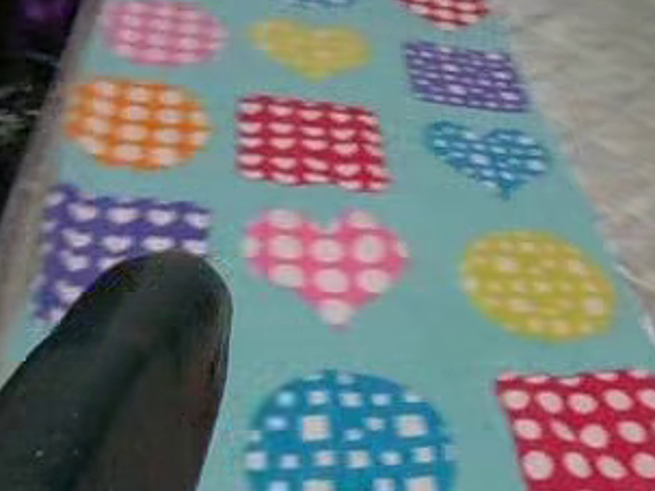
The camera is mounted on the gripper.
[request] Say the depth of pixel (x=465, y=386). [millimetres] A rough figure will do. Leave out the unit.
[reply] 614
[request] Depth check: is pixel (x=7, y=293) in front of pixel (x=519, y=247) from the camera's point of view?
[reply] Yes
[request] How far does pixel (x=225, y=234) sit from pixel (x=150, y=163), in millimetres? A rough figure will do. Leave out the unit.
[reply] 105
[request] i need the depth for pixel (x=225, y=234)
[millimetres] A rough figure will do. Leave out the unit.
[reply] 702
